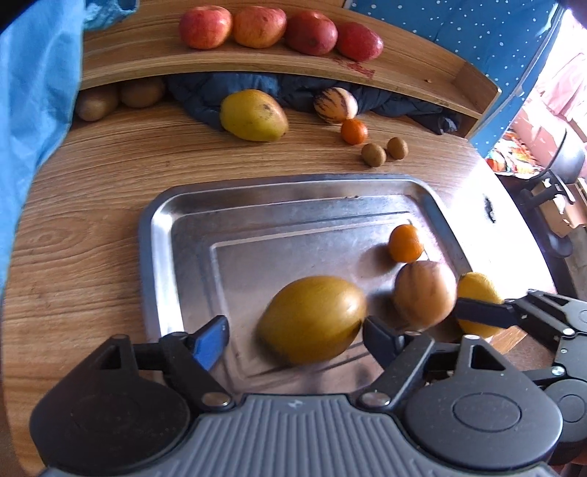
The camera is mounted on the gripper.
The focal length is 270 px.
Prompt: the spot at pixel (273, 155) further from lens than the spot at pixel (95, 185)
Reply YES or NO.
Response: YES

Prompt: Quick one: depth of the spot at pixel (333, 191)?
Response: It's about 248 mm away.

Prompt: Estimate how far from the lens the spot at pixel (301, 87) is.
Response: 291 mm from the camera.

